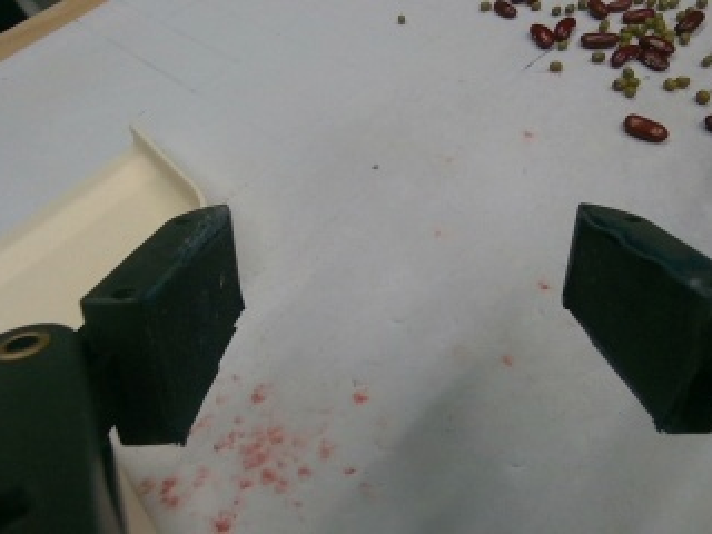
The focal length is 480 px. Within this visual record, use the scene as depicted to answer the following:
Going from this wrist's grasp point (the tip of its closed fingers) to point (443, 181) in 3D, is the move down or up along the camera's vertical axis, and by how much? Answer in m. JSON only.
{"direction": "up", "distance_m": 0.029}

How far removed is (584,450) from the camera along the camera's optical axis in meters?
0.126

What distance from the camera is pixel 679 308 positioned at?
7.6cm

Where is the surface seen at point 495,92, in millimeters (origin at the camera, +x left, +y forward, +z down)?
(-62, 212, -78)

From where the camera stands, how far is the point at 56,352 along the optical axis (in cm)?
7.1

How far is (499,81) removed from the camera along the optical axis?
21.5 centimetres

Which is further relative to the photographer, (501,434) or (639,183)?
(639,183)

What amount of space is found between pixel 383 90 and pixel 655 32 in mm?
126

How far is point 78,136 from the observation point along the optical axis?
25.6cm

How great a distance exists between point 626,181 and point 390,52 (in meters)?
0.134

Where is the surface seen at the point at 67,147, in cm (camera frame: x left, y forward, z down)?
(14.7, 25.2, -6.1)

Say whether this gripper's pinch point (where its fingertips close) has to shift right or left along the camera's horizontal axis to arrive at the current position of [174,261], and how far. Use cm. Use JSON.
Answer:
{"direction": "left", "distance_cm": 4.1}

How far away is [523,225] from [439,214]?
31mm

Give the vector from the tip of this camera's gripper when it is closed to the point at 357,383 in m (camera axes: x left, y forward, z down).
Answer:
(0.009, 0.042, 0.041)

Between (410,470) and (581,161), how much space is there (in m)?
0.129

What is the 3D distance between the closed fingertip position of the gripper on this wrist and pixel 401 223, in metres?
0.075

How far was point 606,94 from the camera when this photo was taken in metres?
0.197

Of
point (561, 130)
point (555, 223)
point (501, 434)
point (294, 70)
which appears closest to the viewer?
point (501, 434)

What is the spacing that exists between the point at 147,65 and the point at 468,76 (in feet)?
0.608

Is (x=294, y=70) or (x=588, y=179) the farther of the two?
(x=294, y=70)

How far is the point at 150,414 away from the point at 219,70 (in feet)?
0.761

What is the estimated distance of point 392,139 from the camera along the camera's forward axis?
0.208m

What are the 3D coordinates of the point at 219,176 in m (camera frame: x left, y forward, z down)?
(0.060, 0.216, -0.040)

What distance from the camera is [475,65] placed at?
22.5cm

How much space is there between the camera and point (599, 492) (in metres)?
0.120

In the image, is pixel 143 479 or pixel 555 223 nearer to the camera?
pixel 143 479

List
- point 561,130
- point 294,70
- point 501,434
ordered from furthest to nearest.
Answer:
point 294,70 > point 561,130 > point 501,434
